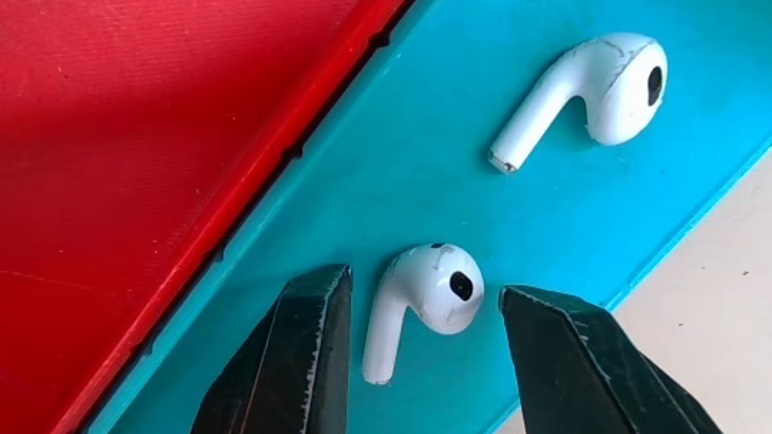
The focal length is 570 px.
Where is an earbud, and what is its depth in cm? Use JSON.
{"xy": [423, 297], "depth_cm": 9.5}
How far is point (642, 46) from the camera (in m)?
0.088
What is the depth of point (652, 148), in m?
0.106
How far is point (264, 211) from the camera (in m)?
0.070
